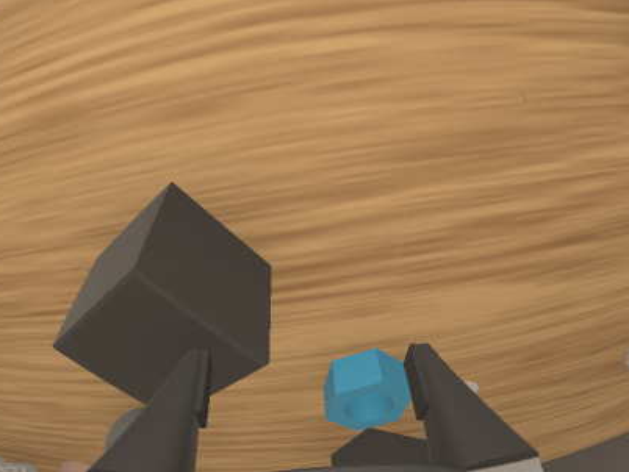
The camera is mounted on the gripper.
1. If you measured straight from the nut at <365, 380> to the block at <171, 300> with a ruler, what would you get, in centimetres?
11.1 centimetres
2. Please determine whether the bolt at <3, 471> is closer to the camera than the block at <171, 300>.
no
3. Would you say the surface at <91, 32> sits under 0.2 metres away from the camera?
yes
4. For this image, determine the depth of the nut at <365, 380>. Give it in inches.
7.4 inches
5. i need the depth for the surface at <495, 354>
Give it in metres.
0.213 metres
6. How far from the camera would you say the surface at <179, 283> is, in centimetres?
11.5 centimetres
